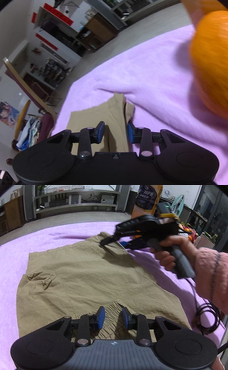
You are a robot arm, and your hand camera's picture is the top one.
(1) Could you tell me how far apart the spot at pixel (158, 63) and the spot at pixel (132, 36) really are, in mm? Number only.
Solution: 1479
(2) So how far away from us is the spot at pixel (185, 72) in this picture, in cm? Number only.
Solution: 13.8
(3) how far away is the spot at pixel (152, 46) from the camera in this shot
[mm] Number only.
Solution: 229
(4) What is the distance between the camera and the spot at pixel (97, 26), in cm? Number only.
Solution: 173.5
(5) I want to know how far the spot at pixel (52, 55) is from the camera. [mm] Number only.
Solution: 3199
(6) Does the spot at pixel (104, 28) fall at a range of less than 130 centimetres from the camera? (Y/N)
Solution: N
